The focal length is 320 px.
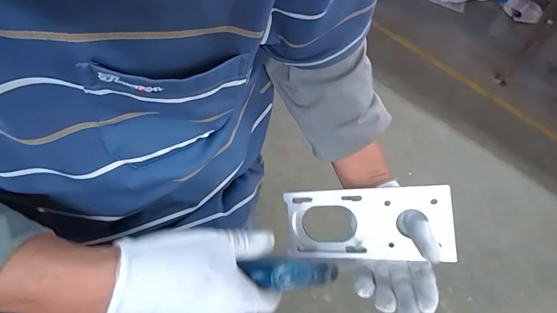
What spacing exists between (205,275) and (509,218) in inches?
45.87

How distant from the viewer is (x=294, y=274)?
25.9 centimetres

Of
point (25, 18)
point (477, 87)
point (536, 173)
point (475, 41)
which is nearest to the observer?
point (25, 18)

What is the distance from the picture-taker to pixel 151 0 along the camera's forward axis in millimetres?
165

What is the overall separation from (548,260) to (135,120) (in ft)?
4.031

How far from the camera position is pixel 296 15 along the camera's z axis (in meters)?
0.264

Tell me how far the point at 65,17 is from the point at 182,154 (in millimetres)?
139

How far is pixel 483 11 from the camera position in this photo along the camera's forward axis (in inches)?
63.88

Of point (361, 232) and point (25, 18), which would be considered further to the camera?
point (361, 232)

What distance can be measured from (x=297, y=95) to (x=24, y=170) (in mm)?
244

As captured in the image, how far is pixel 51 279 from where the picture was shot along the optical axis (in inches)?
7.71

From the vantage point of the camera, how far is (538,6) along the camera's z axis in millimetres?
1642

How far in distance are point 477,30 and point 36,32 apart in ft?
6.063

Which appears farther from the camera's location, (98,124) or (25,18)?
(98,124)

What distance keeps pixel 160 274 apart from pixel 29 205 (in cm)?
14.2

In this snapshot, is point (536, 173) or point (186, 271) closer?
point (186, 271)

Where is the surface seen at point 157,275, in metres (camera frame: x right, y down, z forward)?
(-0.079, 0.078, 0.212)

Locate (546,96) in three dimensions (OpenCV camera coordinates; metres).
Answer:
(1.165, -0.262, 1.413)

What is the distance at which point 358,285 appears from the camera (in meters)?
0.366

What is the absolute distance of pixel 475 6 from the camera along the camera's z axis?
1636 mm

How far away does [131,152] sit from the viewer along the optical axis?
24.7cm

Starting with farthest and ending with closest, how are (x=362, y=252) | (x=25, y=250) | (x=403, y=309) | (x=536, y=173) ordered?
1. (x=536, y=173)
2. (x=362, y=252)
3. (x=403, y=309)
4. (x=25, y=250)

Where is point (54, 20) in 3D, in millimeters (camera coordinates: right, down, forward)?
(-108, -66, 156)
